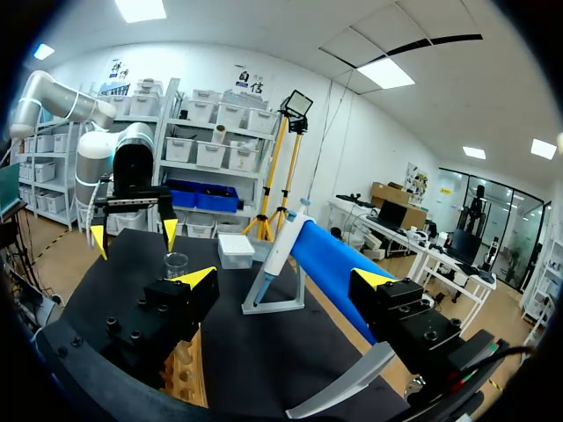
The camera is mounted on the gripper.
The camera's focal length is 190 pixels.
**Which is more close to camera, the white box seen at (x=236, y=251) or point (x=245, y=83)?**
Between the white box seen at (x=236, y=251) and point (x=245, y=83), the lens is nearest to the white box seen at (x=236, y=251).

